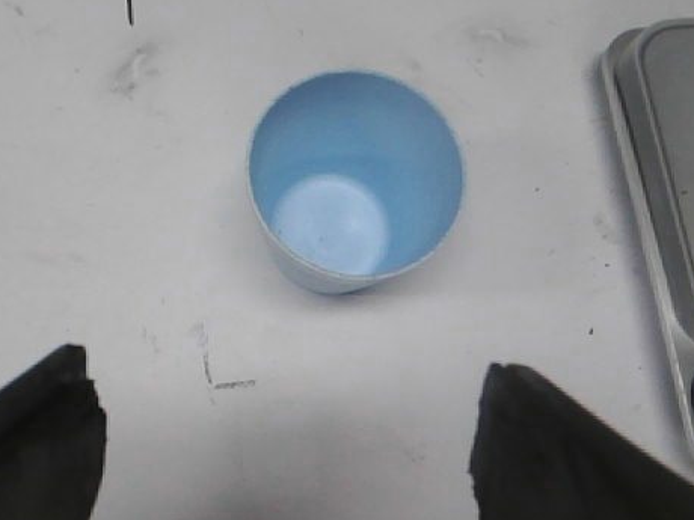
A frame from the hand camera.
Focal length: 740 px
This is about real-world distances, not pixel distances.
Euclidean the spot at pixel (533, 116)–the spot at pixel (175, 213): 174 mm
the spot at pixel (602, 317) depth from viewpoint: 337 mm
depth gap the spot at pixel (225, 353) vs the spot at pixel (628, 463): 225 mm
